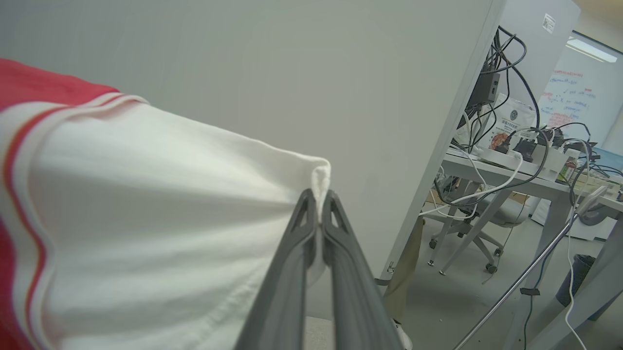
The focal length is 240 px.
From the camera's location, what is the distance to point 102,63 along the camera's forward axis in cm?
50.4

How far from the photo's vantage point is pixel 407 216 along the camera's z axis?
607mm

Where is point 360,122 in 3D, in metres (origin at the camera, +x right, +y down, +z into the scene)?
(0.110, -0.116, 0.538)

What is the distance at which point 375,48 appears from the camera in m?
0.488

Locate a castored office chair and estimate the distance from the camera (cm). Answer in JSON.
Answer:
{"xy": [510, 211], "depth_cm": 150.6}

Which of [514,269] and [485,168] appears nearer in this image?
[485,168]

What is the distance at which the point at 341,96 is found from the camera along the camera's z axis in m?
0.520

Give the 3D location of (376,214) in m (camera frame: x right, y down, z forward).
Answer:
(0.165, 0.103, 0.606)

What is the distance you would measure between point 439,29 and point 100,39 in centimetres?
71.0

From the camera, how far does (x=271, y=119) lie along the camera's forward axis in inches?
21.22

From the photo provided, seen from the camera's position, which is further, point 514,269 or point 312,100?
point 514,269

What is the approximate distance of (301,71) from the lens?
0.505 meters

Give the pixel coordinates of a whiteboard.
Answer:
(569,101)

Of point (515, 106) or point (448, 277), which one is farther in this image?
point (448, 277)

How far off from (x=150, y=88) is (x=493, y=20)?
2.429 feet

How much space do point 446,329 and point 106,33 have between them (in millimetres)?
1564

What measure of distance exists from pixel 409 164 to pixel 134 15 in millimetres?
676

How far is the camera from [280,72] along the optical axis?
0.505 metres

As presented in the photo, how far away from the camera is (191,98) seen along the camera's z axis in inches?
20.73
